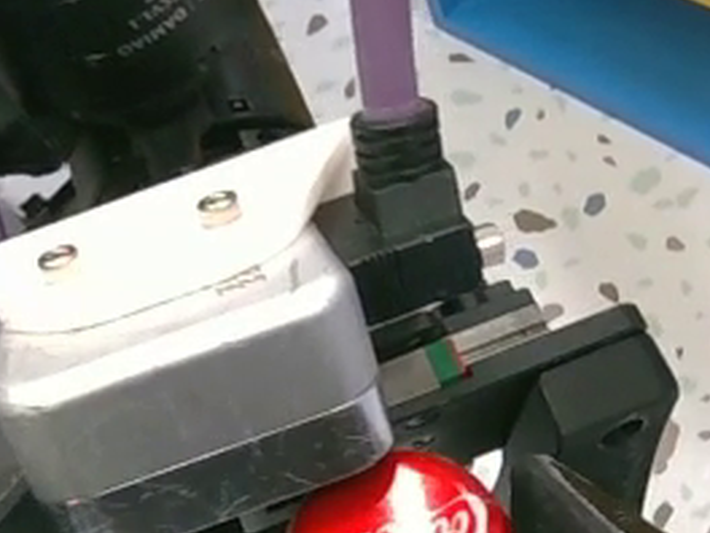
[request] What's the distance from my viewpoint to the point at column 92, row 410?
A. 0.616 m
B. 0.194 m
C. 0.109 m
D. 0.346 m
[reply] C
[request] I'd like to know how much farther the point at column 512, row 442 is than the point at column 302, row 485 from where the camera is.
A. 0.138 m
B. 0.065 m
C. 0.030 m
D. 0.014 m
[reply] B
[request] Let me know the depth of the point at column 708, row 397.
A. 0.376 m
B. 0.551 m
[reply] B
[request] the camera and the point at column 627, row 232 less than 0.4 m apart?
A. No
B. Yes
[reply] A
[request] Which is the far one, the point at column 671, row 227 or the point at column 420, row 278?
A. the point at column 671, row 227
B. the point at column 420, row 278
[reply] A
